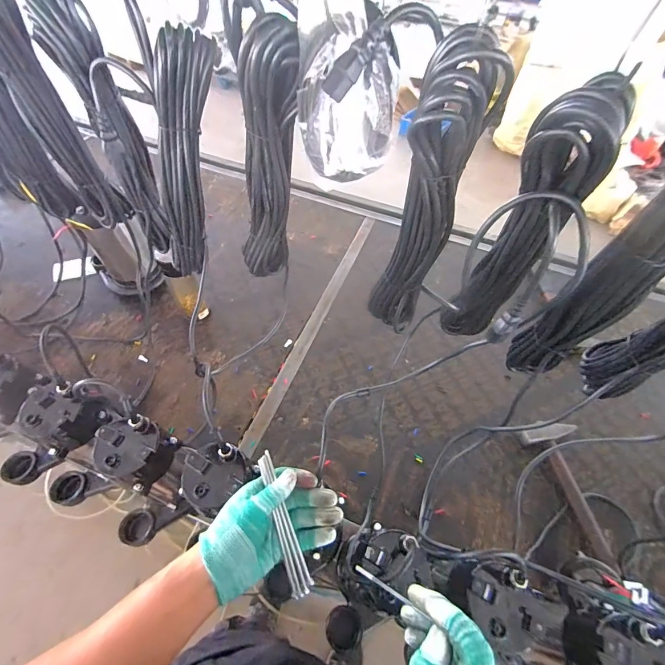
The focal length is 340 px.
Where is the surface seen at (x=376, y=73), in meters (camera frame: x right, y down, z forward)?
(0.038, -0.222, 0.291)

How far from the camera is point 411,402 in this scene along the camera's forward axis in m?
0.783

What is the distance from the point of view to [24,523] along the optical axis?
4.159 feet

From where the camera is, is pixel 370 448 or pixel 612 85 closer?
pixel 612 85

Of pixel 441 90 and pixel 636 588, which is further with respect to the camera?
pixel 636 588

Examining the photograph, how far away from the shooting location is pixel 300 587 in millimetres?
380

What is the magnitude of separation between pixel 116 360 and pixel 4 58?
1.849ft

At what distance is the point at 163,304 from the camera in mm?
893

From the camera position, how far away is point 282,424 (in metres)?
0.735

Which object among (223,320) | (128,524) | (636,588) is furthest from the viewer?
(223,320)

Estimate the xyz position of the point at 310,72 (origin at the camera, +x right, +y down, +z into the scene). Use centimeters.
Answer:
(-2.1, -24.8, 32.3)

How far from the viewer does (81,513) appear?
1269 millimetres

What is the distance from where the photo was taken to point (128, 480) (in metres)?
0.468

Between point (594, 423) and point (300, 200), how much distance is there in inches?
41.59

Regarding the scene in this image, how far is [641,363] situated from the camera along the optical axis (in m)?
0.406

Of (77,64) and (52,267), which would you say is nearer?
(77,64)

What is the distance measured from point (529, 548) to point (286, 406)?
0.537 m

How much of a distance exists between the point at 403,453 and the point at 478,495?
164mm

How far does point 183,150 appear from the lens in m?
0.425

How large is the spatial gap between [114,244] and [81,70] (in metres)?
0.471

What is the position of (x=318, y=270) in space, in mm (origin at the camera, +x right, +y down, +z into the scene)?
(-42, -186, 1019)

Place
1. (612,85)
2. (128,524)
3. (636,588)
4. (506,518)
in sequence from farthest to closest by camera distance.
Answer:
(506,518)
(128,524)
(636,588)
(612,85)

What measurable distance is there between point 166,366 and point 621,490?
1.020 metres
